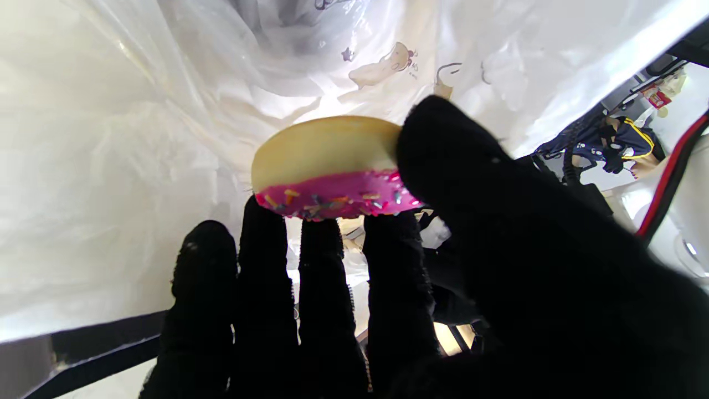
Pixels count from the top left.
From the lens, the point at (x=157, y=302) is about 16.7 cm away.
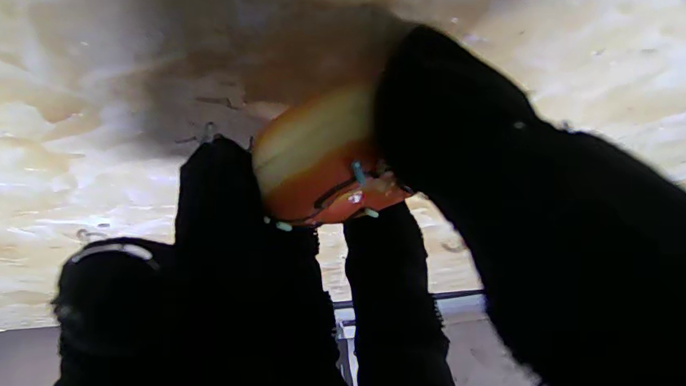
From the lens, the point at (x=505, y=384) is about 47.1 cm away.
